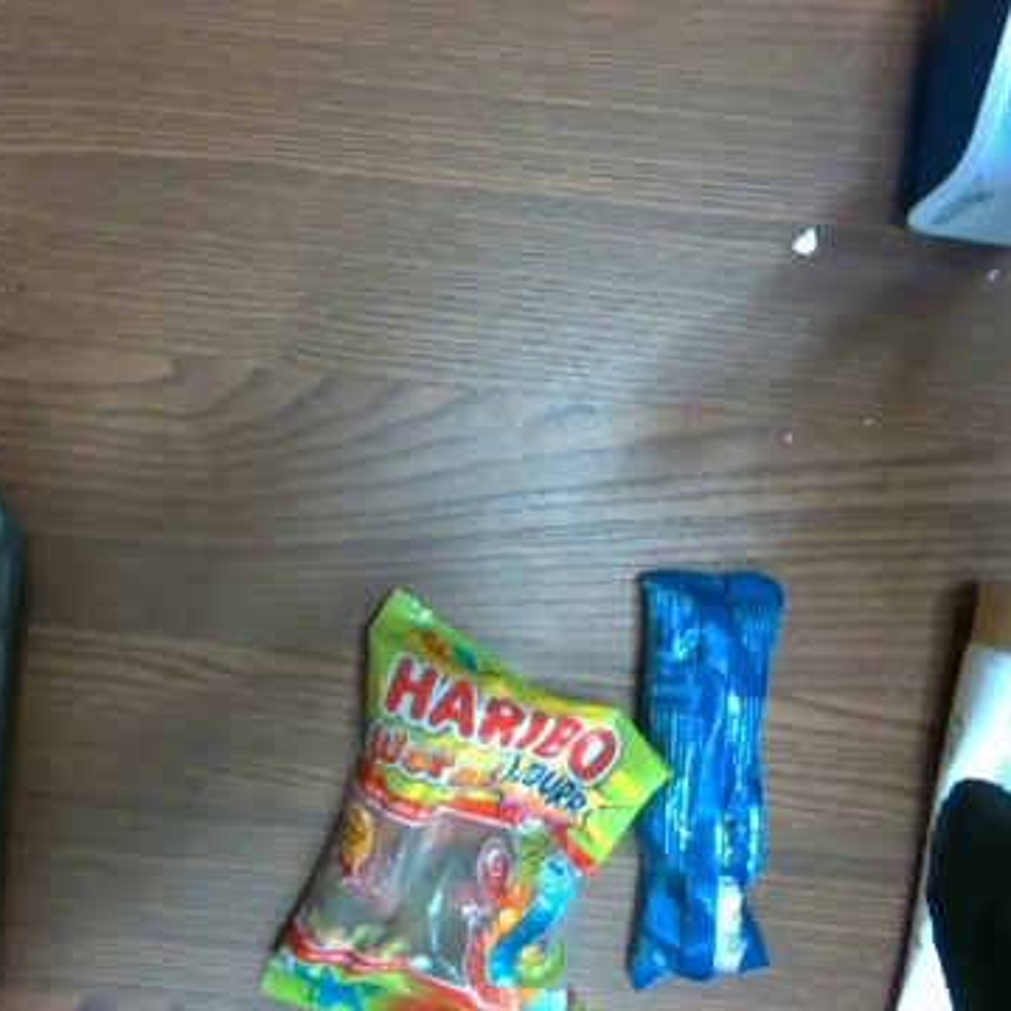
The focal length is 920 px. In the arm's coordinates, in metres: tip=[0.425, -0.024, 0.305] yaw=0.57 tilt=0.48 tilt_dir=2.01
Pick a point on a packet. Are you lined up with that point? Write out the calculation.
Packet: at (504, 782)
Spot straight below the gripper: (384, 597)
Offset right in the image ≈ 0.049 m
Offset up in the image ≈ -0.073 m
Image right, in the arm's axes = (cos(yaw), sin(yaw)) = (cos(0.57), sin(0.57)) = (0.842, 0.540)
Image up, in the arm's axes = (-sin(yaw), cos(yaw)) = (-0.540, 0.842)
Move = offset right × image right + offset up × image up = 0.049 × (0.842, 0.540) + (-0.073) × (-0.540, 0.842) = (0.081, -0.035) m
Target = tip + move = (0.425, -0.024) + (0.081, -0.035) = (0.506, -0.059) m
Length of the move = √(0.081² + (-0.035)²) = 0.088 m
Lined up (within 0.02 m)? 0.088 ≥ 0.02, so no
